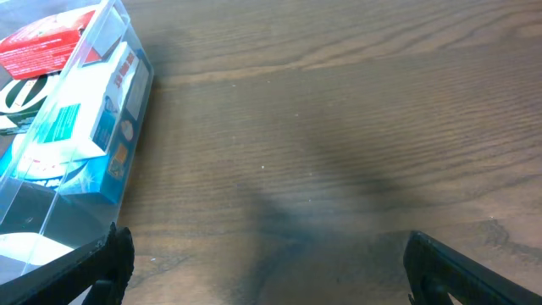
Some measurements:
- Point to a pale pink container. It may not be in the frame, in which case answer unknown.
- unknown
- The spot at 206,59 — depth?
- 327 mm
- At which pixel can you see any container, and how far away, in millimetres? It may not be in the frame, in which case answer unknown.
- 78,191, 206 mm
